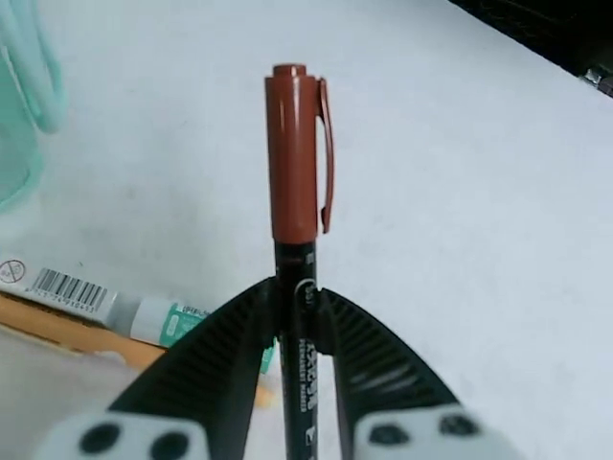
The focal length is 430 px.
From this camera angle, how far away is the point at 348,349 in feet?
0.329

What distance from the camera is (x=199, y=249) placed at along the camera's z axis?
0.216m

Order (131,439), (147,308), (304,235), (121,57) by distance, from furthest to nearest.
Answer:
(121,57), (147,308), (304,235), (131,439)

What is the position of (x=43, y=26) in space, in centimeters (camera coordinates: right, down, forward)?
(-15.4, -11.5, 24.3)

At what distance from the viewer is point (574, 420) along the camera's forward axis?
0.762 feet

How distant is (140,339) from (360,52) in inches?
8.94

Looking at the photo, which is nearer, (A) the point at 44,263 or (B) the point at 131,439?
(B) the point at 131,439

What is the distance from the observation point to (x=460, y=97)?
0.301 metres

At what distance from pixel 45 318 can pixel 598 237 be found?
316 millimetres

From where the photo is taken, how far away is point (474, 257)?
0.255 meters

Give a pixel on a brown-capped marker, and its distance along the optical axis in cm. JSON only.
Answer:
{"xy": [295, 154], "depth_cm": 10.6}

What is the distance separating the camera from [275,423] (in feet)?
0.637

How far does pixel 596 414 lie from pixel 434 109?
20.4 cm

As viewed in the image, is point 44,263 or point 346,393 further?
point 44,263

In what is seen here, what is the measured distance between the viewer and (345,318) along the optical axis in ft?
0.368

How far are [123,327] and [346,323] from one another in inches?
4.80

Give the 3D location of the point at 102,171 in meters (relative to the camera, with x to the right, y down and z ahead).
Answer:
(-0.108, -0.030, 0.219)

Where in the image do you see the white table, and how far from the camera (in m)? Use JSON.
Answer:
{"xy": [479, 192], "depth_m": 0.274}

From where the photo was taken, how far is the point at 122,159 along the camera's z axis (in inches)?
8.83
